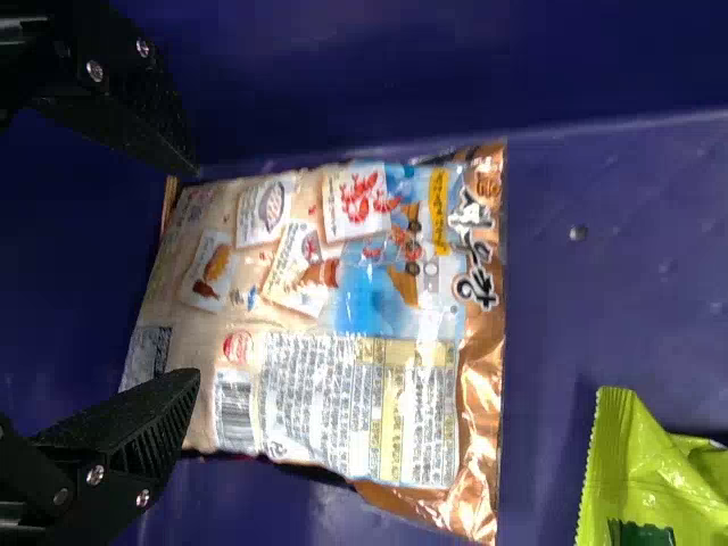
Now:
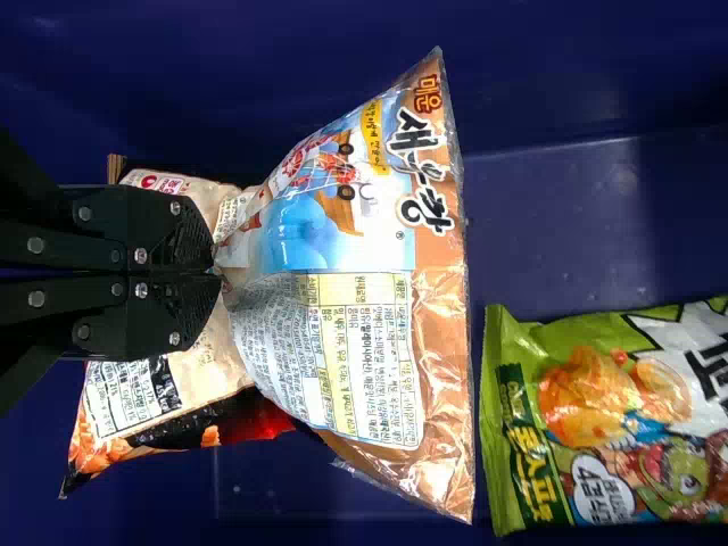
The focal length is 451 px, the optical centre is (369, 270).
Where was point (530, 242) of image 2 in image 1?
[645, 316]
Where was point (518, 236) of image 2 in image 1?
[628, 305]
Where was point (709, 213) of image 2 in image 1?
out of view
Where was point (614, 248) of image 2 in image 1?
out of view
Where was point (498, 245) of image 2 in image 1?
[600, 314]
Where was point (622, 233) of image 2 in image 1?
out of view
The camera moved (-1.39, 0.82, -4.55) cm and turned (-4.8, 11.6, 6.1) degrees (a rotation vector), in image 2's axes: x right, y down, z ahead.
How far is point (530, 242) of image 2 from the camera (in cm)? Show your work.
Match in image 1: (645, 316)
Lens distortion: small
Without the rotation = (645, 316) rotated by (4.8, -11.6, -6.1) degrees = (533, 253)
Shift in y = 253 - 242 = 11 px
Pixels from centre = 253 - 270 = -17 px
Depth = (focal length * move down - pixels from centre * move ahead) / shift = (451 * 0.82 - (-17) * (-4.55)) / 11 = (369.82 - 77.35) / 11 = 292.47 / 11 = 26.6 cm
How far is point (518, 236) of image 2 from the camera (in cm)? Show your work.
Match in image 1: (628, 305)
Lens distortion: small
Without the rotation = (628, 305) rotated by (4.8, -11.6, -6.1) degrees = (518, 245)
Shift in y = 245 - 236 = 9 px, too small to triangulate
Depth ≈ 26.6 cm
